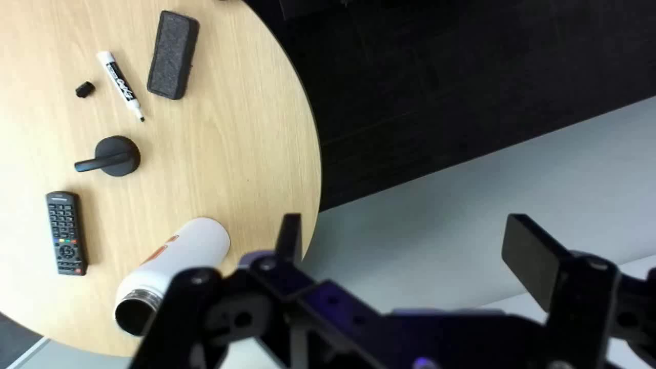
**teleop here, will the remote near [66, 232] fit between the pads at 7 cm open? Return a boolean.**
True

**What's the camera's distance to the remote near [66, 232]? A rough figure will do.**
66 cm.

